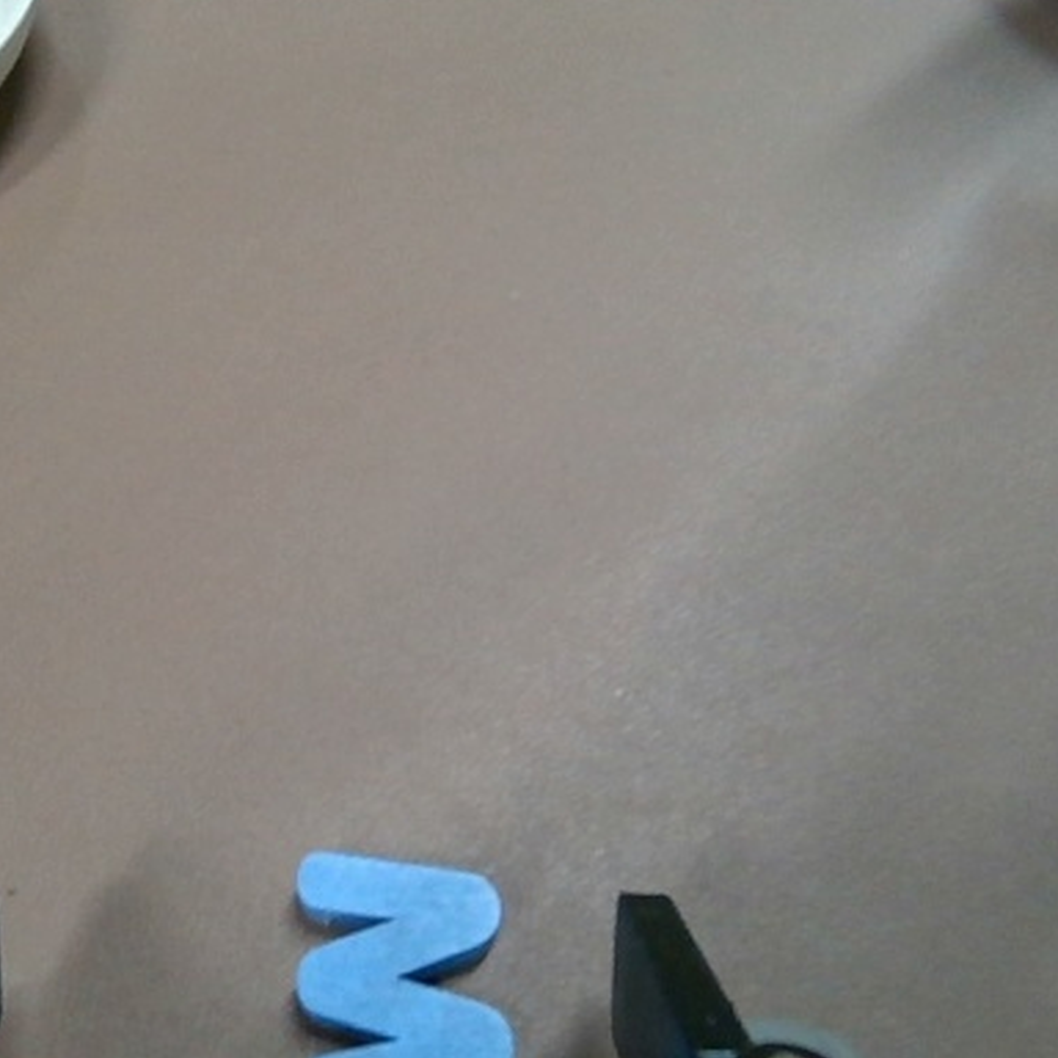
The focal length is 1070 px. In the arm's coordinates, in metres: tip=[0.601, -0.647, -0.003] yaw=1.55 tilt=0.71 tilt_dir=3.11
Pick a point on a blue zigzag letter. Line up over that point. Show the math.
Blue zigzag letter: at (436, 1053)
Spot straight below the gripper: (307, 947)
Offset right in the picture ≈ 0.018 m
Offset up in the picture ≈ -0.017 m
Picture right, in the arm's axes = (cos(yaw), sin(yaw)) = (cos(1.55), sin(1.55)) = (0.021, 1.000)
Picture up, in the arm's axes = (-sin(yaw), cos(yaw)) = (-1.000, 0.021)
Move = offset right × picture right + offset up × picture up = 0.018 × (0.021, 1.000) + (-0.017) × (-1.000, 0.021) = (0.017, 0.018) m
Goal = tip + move = (0.601, -0.647) + (0.017, 0.018) = (0.618, -0.629) m
Length of the move = √(0.017² + 0.018²) = 0.025 m
Lined up already (within 0.02 m)? 0.025 ≥ 0.02, so no
